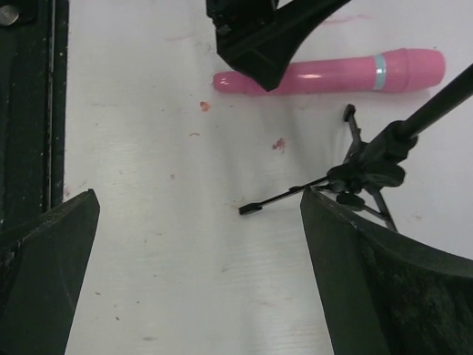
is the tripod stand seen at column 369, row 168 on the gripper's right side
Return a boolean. True
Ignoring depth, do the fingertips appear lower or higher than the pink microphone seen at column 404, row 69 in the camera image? Lower
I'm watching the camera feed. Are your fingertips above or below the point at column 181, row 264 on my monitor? Above
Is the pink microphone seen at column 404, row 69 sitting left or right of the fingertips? right
